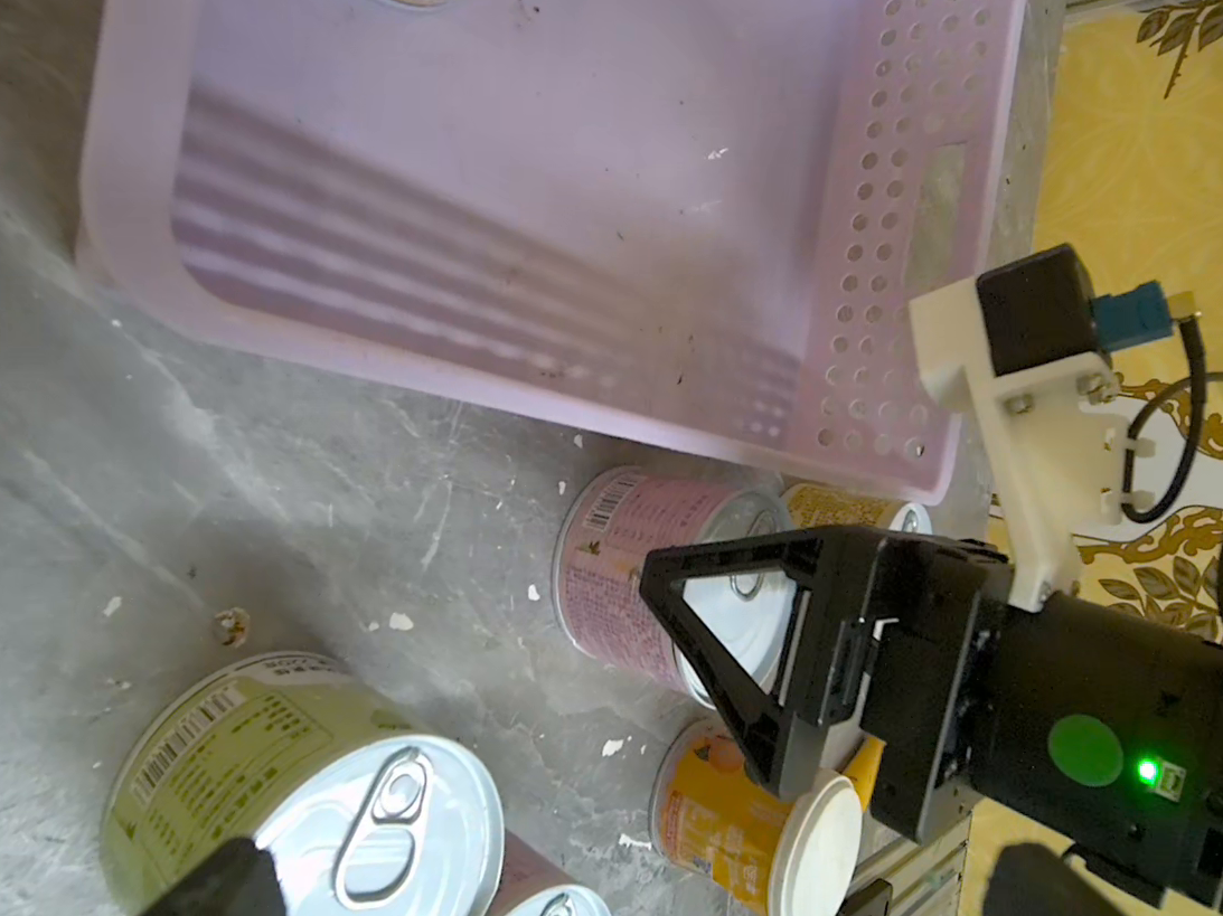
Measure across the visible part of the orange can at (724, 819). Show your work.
True size: about 9.1 cm
Opposite edges: (656, 790), (851, 874)
Apparent size = sqrt((851 - 656)^2 + (874 - 790)^2) = 212 px
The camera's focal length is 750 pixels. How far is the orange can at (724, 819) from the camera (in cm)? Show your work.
Distance = focal length * true size / apparent size = 750 * 9.1 / 212 = 32.2 cm
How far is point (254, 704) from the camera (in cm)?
18.4
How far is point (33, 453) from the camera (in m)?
0.165
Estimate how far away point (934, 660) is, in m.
0.182
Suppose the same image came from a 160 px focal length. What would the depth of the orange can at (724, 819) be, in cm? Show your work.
Distance = focal length * true size / apparent size = 160 * 9.1 / 212 = 6.9 cm
